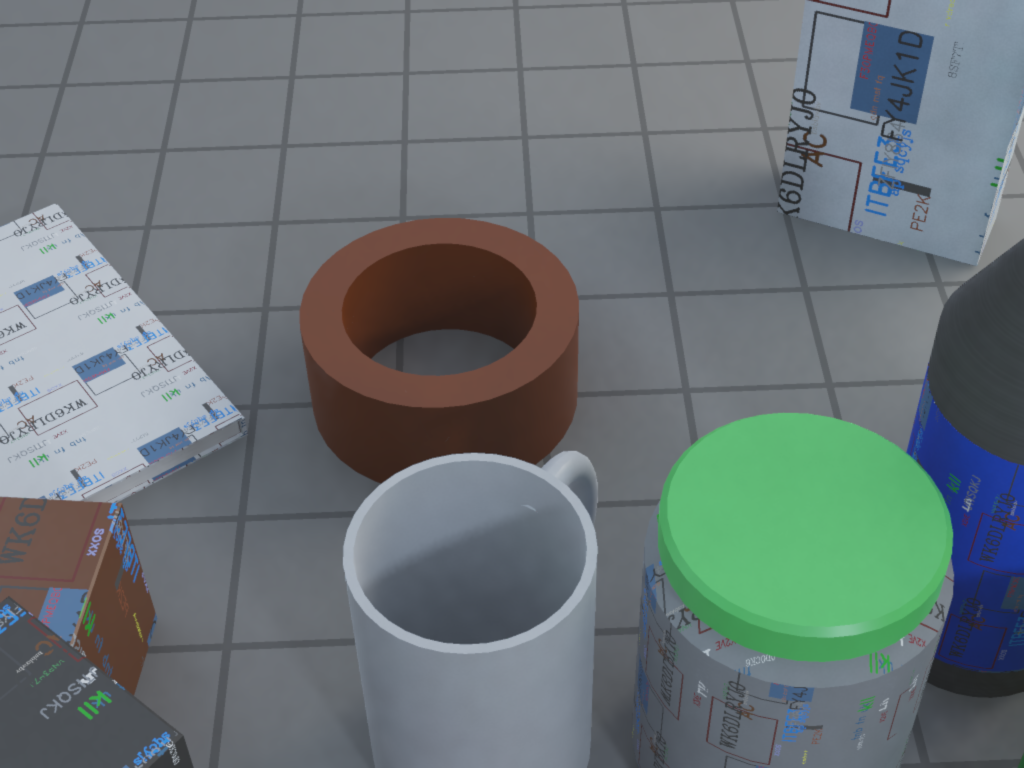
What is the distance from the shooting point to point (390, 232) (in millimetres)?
630

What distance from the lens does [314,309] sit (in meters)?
0.60

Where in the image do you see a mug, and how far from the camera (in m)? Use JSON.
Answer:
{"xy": [477, 585], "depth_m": 0.511}

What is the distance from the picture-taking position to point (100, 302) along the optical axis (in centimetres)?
65.9

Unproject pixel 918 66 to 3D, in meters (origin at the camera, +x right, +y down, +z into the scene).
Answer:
(0.166, -0.130, 0.627)

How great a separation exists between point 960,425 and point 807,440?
0.05 m

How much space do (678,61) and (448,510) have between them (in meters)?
0.39

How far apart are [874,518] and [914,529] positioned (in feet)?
0.04

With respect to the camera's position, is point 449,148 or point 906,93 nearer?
point 906,93

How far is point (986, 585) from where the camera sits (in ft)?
1.59

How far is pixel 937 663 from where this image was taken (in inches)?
20.49

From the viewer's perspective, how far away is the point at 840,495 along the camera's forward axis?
17.01 inches

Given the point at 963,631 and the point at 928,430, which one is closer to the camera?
the point at 928,430

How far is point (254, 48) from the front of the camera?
813 mm

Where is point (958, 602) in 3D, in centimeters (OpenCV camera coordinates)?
(14.4, 7.0, 49.5)

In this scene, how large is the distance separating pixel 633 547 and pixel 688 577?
0.523ft

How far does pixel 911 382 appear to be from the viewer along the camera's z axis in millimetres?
631

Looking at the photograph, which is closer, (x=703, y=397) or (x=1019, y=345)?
(x=1019, y=345)
